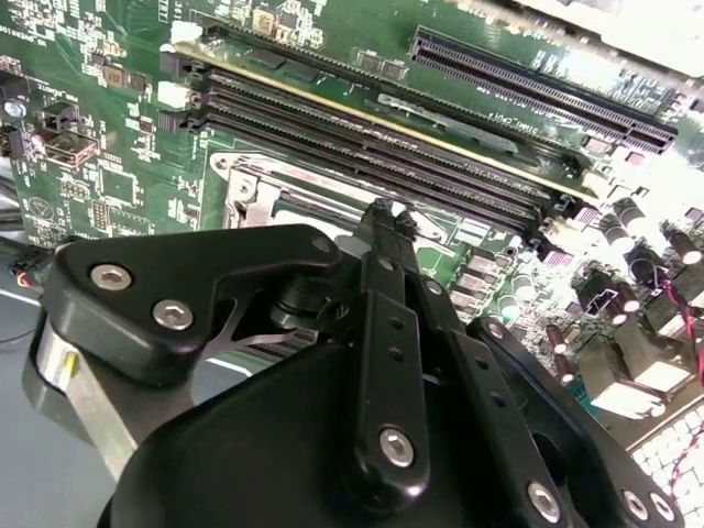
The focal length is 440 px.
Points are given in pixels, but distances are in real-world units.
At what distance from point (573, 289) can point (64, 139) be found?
0.737 ft

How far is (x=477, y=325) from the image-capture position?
11.8 centimetres

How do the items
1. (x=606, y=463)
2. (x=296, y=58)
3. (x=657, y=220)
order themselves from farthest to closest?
(x=657, y=220) → (x=296, y=58) → (x=606, y=463)

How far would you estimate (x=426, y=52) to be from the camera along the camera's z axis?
0.443 ft

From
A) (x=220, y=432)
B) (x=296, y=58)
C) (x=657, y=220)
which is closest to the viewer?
(x=220, y=432)

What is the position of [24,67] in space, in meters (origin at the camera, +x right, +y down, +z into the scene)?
(-0.126, -0.075, 0.167)

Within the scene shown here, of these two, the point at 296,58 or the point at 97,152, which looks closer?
the point at 296,58

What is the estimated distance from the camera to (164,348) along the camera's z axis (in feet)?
0.22

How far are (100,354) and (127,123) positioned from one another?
0.450ft

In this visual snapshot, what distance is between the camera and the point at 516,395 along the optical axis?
0.10 m

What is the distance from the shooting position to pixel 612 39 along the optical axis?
0.07 m

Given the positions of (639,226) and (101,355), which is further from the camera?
(639,226)

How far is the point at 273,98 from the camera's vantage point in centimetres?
15.9

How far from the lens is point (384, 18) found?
0.14 metres

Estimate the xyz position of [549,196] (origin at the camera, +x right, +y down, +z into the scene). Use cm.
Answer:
(7.4, -2.4, 16.1)

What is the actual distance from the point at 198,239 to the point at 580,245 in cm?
15.2

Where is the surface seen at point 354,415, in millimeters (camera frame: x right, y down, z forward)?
(1, 23, 65)

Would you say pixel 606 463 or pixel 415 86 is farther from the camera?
pixel 415 86

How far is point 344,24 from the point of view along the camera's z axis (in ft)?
0.47

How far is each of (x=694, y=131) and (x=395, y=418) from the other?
151 mm

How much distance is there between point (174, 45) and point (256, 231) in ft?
0.22

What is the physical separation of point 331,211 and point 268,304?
7.9cm

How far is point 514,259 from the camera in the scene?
0.19 meters
